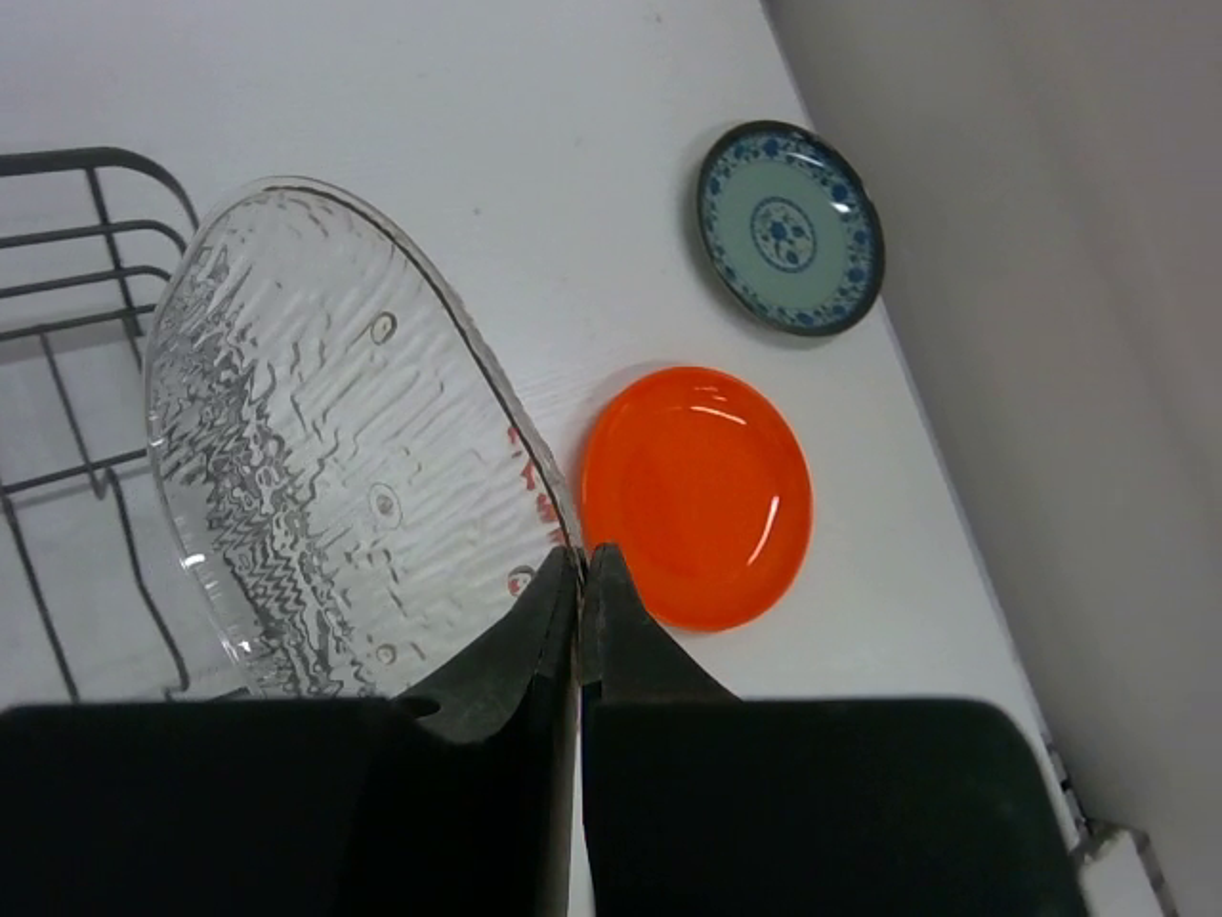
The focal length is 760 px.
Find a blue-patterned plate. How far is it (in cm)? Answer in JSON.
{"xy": [791, 234], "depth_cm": 51.0}
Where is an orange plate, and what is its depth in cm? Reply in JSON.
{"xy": [694, 472], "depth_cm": 44.3}
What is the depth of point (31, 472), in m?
0.316
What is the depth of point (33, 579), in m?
0.310
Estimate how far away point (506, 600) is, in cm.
17.8
